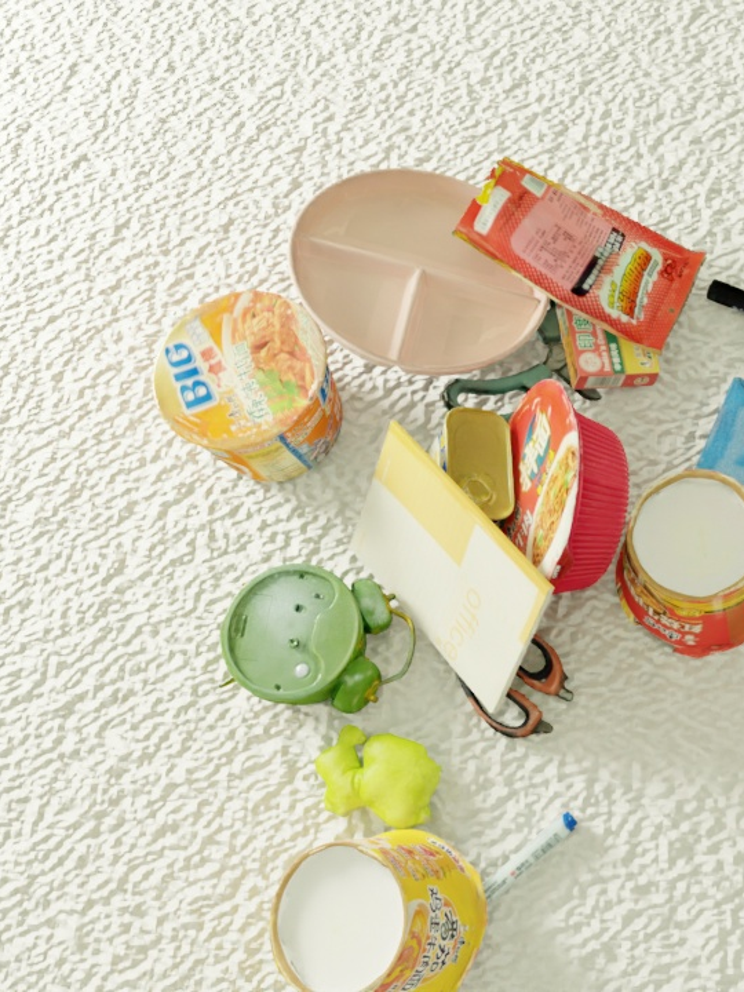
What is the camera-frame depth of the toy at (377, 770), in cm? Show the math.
Edge pixels: (314, 761), (435, 790)
Real span across the line of sight: about 9.9 cm
Apparent span = sqrt((435 - 314)^2 + (790 - 761)^2) = 124 px
Focal length: about 1260 px
Depth = focal length * real span / apparent span = 1260 * 9.9 / 124 = 100.6 cm
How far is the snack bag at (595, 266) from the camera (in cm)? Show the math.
Edge pixels: (471, 200), (683, 303)
Real span across the line of sight: about 20.7 cm
Apparent span = sqrt((683 - 471)^2 + (303 - 200)^2) = 236 px
Depth = focal length * real span / apparent span = 1260 * 20.7 / 236 = 110.5 cm
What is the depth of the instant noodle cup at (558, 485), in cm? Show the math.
Edge pixels: (567, 389), (554, 590)
Real span across the line of sight: about 16.3 cm
Apparent span = sqrt((567 - 554)^2 + (590 - 389)^2) = 201 px
Depth = focal length * real span / apparent span = 1260 * 16.3 / 201 = 102.2 cm
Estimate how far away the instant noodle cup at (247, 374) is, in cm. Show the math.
Edge pixels: (254, 290), (254, 480)
Real span across the line of sight: about 16.6 cm
Apparent span = 480 - 290 = 190 px
Depth = focal length * real span / apparent span = 1260 * 16.6 / 190 = 110.1 cm
